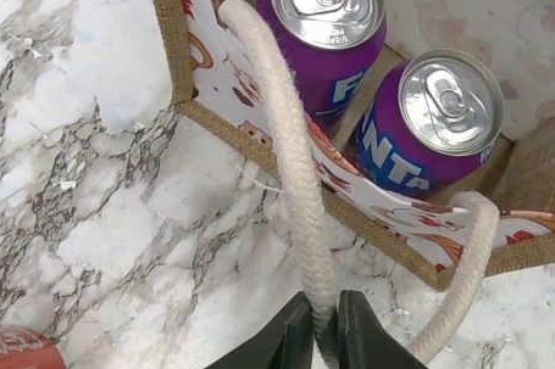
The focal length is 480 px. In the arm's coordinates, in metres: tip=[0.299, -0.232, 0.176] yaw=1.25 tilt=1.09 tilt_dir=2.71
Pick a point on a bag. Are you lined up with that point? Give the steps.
Bag: at (544, 175)
Spot straight below the gripper: (326, 301)
Offset right in the image ≈ 0.115 m
Offset up in the image ≈ 0.067 m
Image right, in the arm's axes = (cos(yaw), sin(yaw)) = (cos(1.25), sin(1.25)) = (0.315, 0.949)
Image up, in the arm's axes = (-sin(yaw), cos(yaw)) = (-0.949, 0.315)
Move = offset right × image right + offset up × image up = 0.115 × (0.315, 0.949) + 0.067 × (-0.949, 0.315) = (-0.027, 0.130) m
Target = tip + move = (0.299, -0.232) + (-0.027, 0.130) = (0.272, -0.102) m
Distance to move = √((-0.027)² + 0.130²) = 0.133 m
Lined up (within 0.02 m)? 0.133 ≥ 0.02, so no
